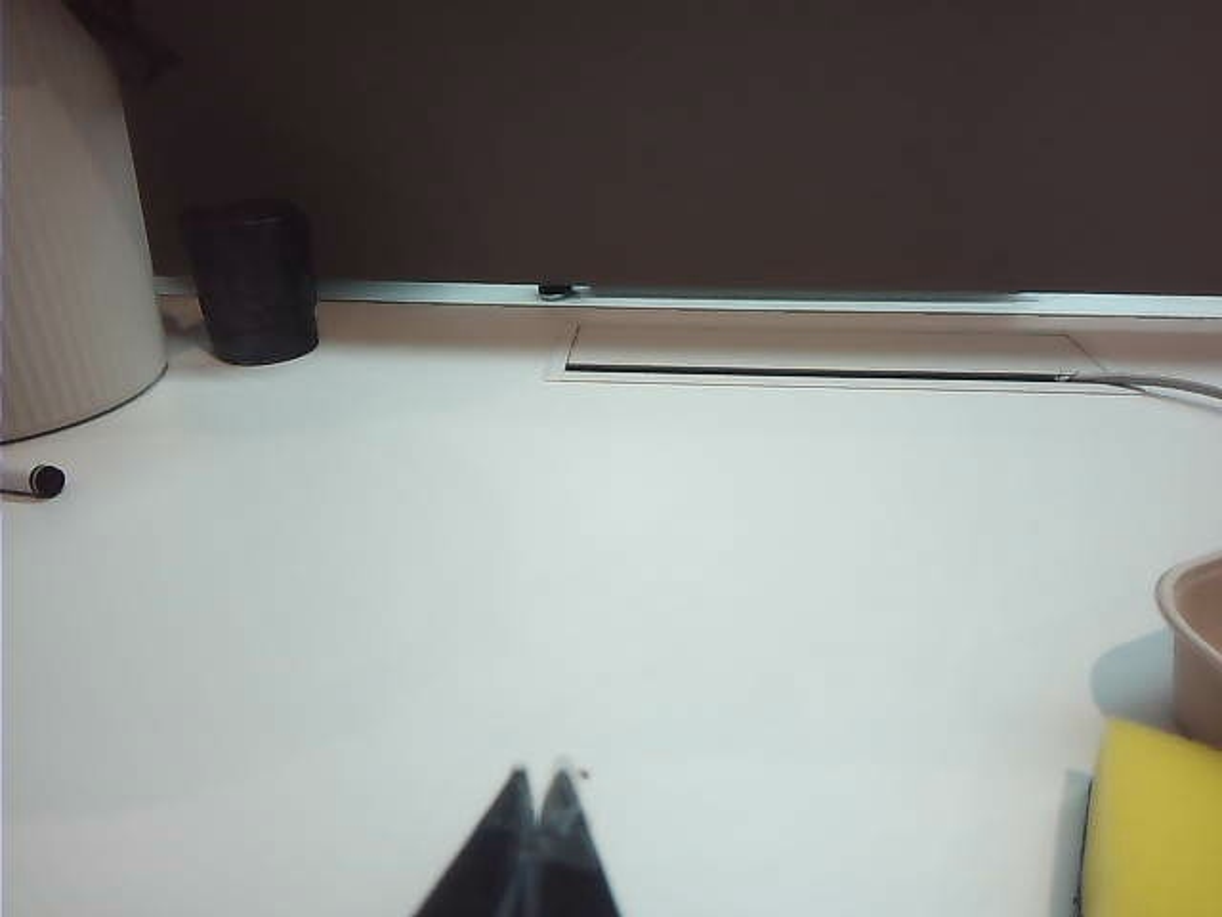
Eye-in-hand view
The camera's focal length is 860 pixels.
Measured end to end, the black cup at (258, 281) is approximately 4.3 inches.
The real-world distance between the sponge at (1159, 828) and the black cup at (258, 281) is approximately 21.8 inches.
